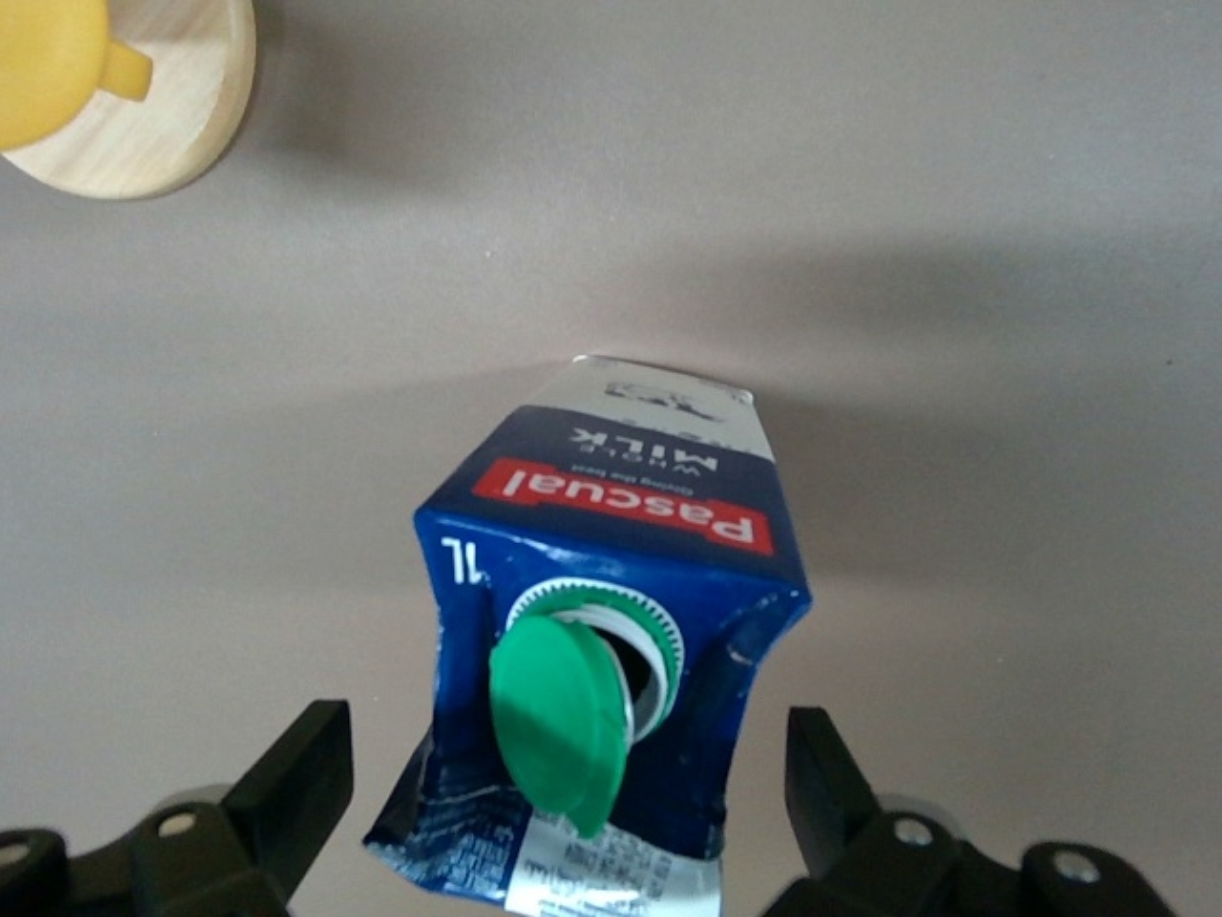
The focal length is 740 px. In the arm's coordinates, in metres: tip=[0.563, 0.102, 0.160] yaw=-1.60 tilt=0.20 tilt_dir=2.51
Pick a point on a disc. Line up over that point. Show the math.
Disc: pixel (163, 115)
Where the gripper would land: (570, 746)
Error right in the image ≈ -0.180 m
Error up in the image ≈ 0.168 m
Image right, in the arm's axes = (cos(yaw), sin(yaw)) = (cos(-1.60), sin(-1.60)) = (-0.029, -1.000)
Image up, in the arm's axes = (-sin(yaw), cos(yaw)) = (1.000, -0.029)
Move = error right × image right + error up × image up = -0.180 × (-0.029, -1.000) + 0.168 × (1.000, -0.029) = (0.173, 0.175) m
Goal = tip + move = (0.563, 0.102) + (0.173, 0.175) = (0.736, 0.277) m
Distance to move = √(0.173² + 0.175²) = 0.246 m
Lined up already (within 0.02 m)? 0.246 ≥ 0.02, so no
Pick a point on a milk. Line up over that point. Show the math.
Milk: pixel (611, 574)
Where the gripper would land: (570, 746)
Error right in the image ≈ 0.014 m
Error up in the image ≈ 0.051 m
Image right, in the arm's axes = (cos(yaw), sin(yaw)) = (cos(-1.60), sin(-1.60)) = (-0.029, -1.000)
Image up, in the arm's axes = (-sin(yaw), cos(yaw)) = (1.000, -0.029)
Move = error right × image right + error up × image up = 0.014 × (-0.029, -1.000) + 0.051 × (1.000, -0.029) = (0.051, -0.015) m
Goal = tip + move = (0.563, 0.102) + (0.051, -0.015) = (0.614, 0.087) m
Distance to move = √(0.051² + (-0.015)²) = 0.053 m
Lined up already (within 0.02 m)? 0.053 ≥ 0.02, so no
